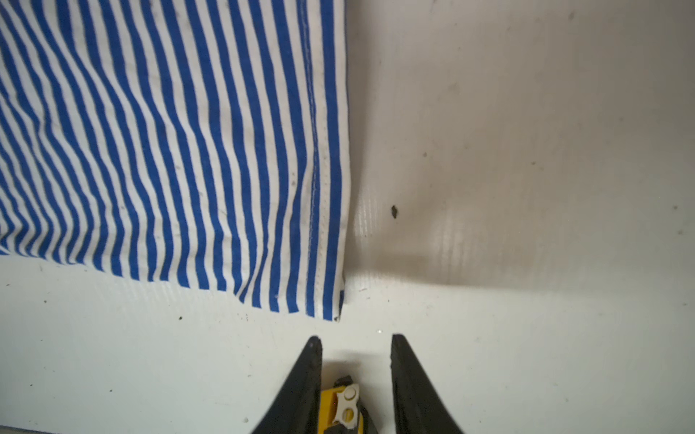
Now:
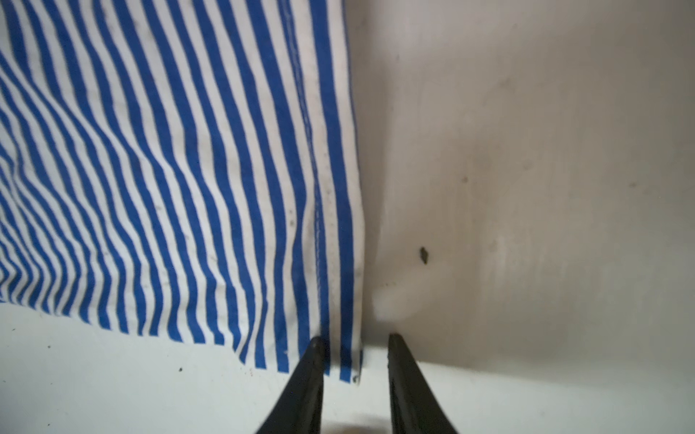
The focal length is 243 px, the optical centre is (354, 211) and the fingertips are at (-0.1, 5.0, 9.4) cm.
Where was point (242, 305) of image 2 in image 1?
[245, 254]
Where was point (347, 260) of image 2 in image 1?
[335, 214]
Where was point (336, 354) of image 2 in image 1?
[320, 297]
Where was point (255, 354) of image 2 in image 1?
[252, 296]
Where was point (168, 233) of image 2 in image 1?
[184, 190]
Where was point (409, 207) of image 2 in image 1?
[384, 173]
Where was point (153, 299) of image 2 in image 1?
[164, 248]
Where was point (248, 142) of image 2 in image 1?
[263, 115]
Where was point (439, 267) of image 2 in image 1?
[405, 221]
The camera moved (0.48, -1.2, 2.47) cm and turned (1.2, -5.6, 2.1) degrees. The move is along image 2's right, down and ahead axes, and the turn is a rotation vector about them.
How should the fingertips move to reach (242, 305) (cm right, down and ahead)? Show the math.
In image 1: (245, 254)
Lens distortion: small
Corrected for the turn = (245, 254) rotated by (-1.2, 5.6, -2.1) degrees = (274, 261)
Disparity in y = 261 - 305 = -44 px
Pixels from centre = 261 - 211 = 50 px
Depth = (focal length * move down - pixels from centre * move ahead) / disparity = (243 * (-1.2) - 50 * 2.47) / (-44) = (-291.6 - 123.5) / (-44) = -415.1 / (-44) = 9.4 cm
Right of the camera ≈ -4.4 cm
Down from the camera ≈ 3.4 cm
Offset = (right, down, depth) - fingertips = (-4.4, 3.4, 9.4) - (-0.1, 5.0, 9.4) = (-4.3, -1.6, 0.0) cm
Would closing now pinch that exact spot? maybe
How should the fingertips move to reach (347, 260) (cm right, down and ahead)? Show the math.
In image 1: (335, 214)
Lens distortion: small, but non-square pixels can throw off triangulation
Estimated depth ≈ 8.4 cm
Right of the camera = (x - centre x) * depth / focal length = (347 - 354) * 8.4 / 243 = -0.2 cm
Down from the camera = (y - centre y) * depth / focal length = (260 - 211) * 8.4 / 243 = 1.7 cm
Offset = (right, down, depth) - fingertips = (-0.2, 1.7, 8.4) - (-0.1, 5.0, 9.4) = (-0.1, -3.3, -1.0) cm
Would closing now pinch that exact spot? no
